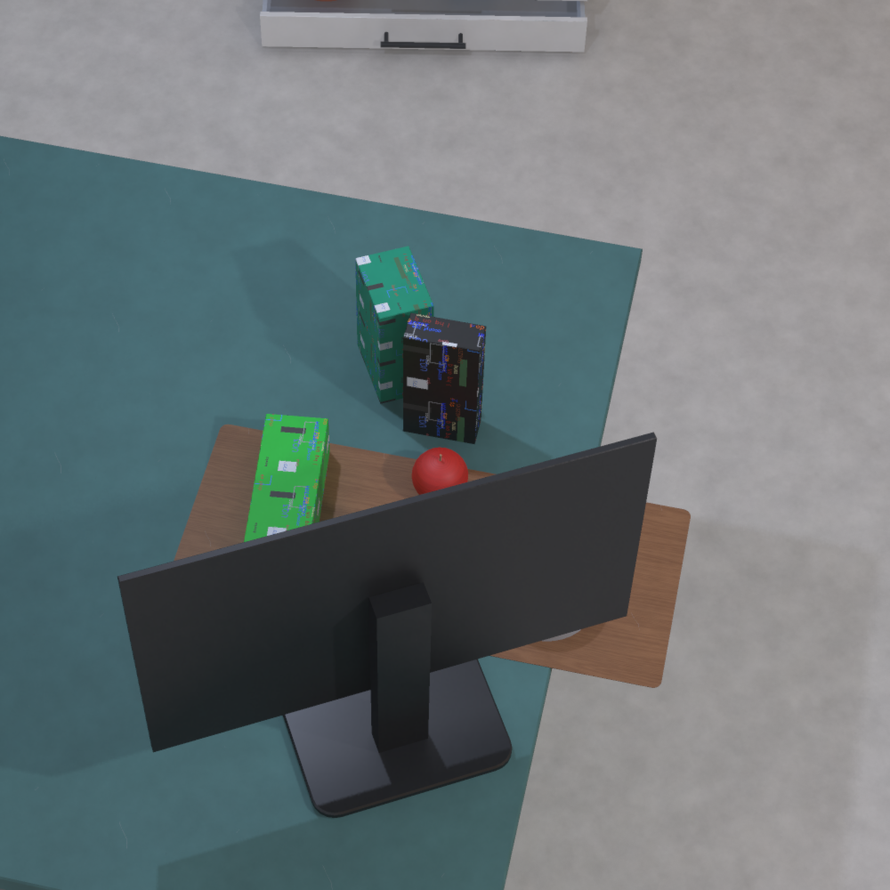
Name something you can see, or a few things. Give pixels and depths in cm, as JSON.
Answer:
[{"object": "monitor", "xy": [389, 622], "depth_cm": 197.7}]

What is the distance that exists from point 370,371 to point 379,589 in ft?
1.806

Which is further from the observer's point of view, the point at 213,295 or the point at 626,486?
the point at 213,295

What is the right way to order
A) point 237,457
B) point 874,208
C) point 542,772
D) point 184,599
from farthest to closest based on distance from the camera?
point 874,208, point 542,772, point 237,457, point 184,599

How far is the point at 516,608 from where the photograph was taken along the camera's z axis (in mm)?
2092

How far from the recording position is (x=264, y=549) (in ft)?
6.094

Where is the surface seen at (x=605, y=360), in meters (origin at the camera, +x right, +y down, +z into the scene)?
(0.195, -0.102, 2.514)

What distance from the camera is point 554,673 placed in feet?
10.180

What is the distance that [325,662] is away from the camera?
6.727 feet

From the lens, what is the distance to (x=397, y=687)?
2083 mm

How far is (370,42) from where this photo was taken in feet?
12.680

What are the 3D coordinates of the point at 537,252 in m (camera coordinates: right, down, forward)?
(0.116, -0.243, 2.615)

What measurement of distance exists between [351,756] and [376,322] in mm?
502

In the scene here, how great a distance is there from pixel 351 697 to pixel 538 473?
438mm

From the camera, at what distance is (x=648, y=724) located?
3.055 m

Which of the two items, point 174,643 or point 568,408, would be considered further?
point 568,408

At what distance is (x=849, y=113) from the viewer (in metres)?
3.814

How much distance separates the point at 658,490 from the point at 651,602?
100.5 centimetres
